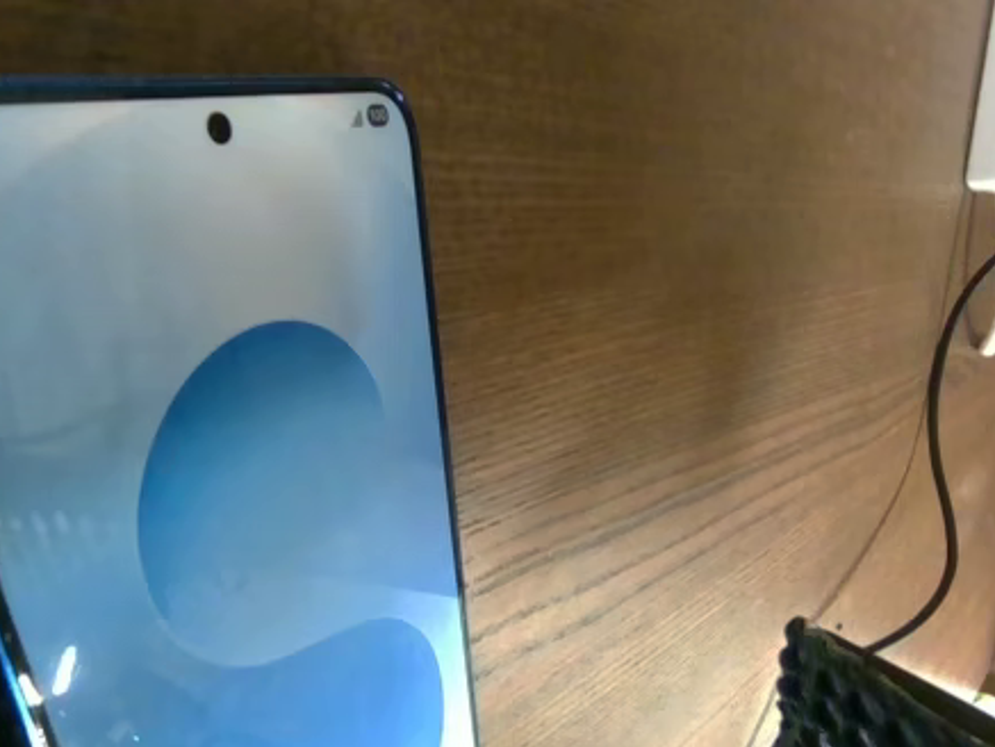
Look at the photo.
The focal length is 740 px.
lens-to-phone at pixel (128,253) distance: 83 mm
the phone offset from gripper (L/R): left: 34 mm
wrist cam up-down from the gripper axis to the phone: up: 52 mm
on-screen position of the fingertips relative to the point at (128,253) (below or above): below
